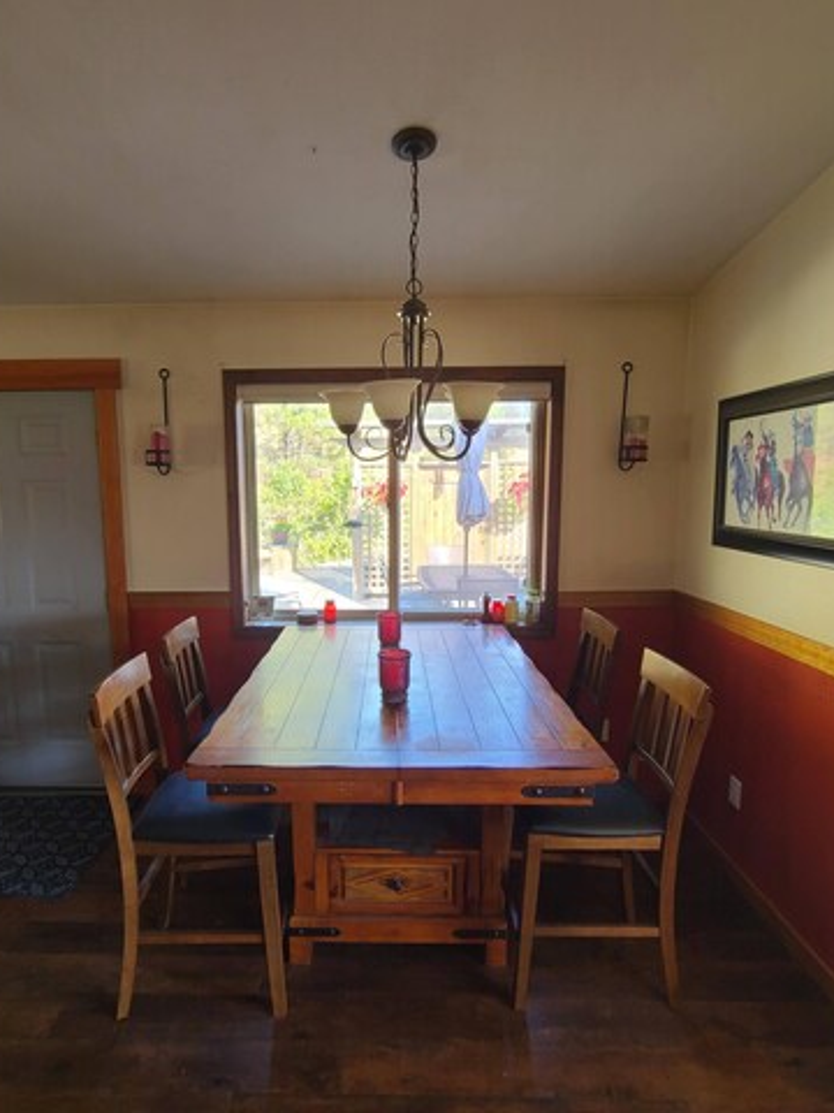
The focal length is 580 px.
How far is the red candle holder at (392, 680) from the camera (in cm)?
178.3
